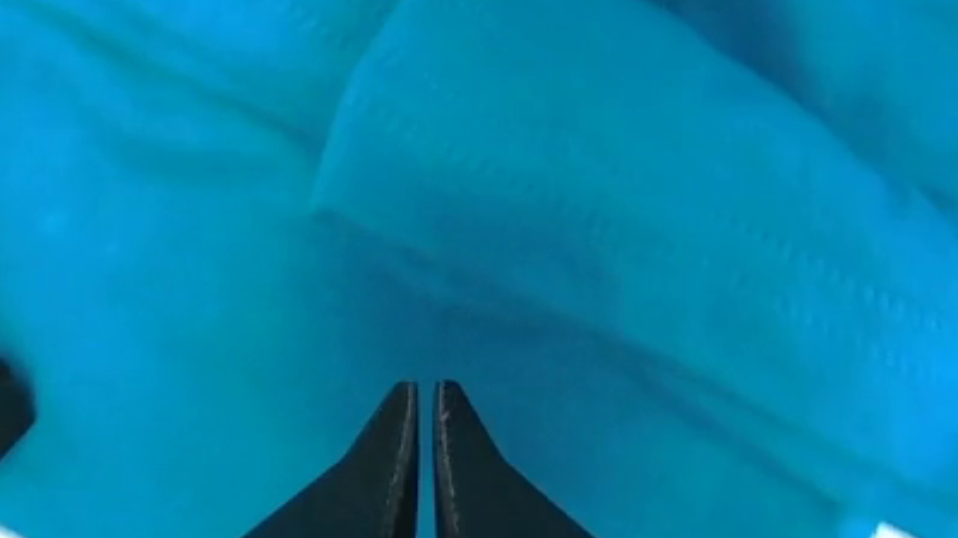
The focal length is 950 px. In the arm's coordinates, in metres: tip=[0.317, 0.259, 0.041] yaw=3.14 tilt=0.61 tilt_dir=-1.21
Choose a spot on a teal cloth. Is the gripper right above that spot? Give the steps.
Teal cloth: at (659, 68)
Going straight down, the gripper lands at: (450, 360)
Gap right in the picture ≈ 0.032 m
Gap up in the picture ≈ 0.052 m
Picture right, in the arm's axes = (cos(yaw), sin(yaw)) = (cos(3.14), sin(3.14)) = (-1.000, 0.002)
Picture up, in the arm's axes = (-sin(yaw), cos(yaw)) = (-0.002, -1.000)
Move = gap right * picture right + gap up * picture up = 0.032 * (-1.000, 0.002) + 0.052 * (-0.002, -1.000) = (-0.032, -0.052) m
New position = tip + move = (0.317, 0.259) + (-0.032, -0.052) = (0.285, 0.207) m
Length of the move = sqrt((-0.032)^2 + (-0.052)^2) = 0.061 m
Lined up (within 0.02 m)? 0.061 >= 0.02, so no
